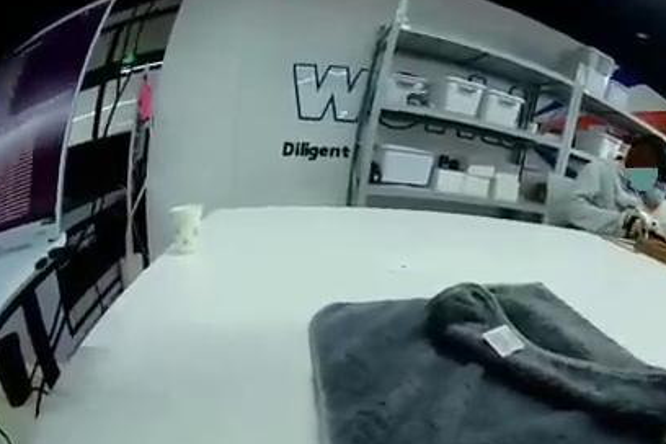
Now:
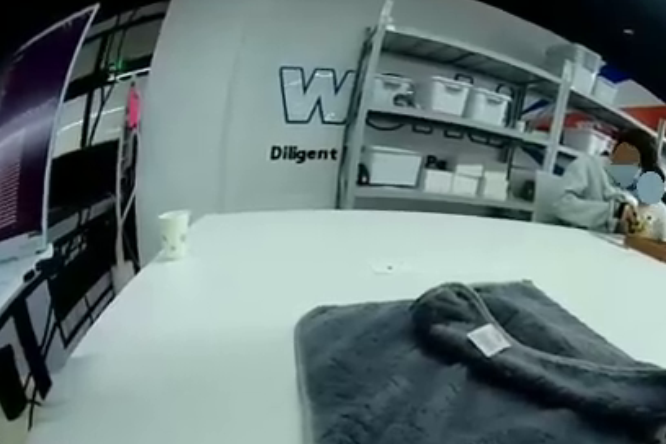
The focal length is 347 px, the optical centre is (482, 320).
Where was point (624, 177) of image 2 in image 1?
[638, 181]
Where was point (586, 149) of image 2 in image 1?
[599, 153]
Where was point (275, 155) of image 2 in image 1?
[287, 151]
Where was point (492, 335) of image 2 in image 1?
[507, 336]
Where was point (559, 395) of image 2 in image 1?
[571, 397]
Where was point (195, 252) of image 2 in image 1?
[206, 246]
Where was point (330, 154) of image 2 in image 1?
[342, 151]
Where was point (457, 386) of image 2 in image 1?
[472, 385]
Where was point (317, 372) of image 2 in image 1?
[332, 369]
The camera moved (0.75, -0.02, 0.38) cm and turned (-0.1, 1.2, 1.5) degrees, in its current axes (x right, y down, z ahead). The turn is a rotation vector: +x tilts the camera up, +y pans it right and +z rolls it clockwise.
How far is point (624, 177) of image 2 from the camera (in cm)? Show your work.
Same point in image 1: (638, 181)
Lens distortion: too large to triangulate
Depth by eye ≈ 155.0 cm
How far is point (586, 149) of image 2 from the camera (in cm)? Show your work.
Same point in image 1: (599, 153)
Lens distortion: too large to triangulate
Depth by eye ≈ 268.1 cm
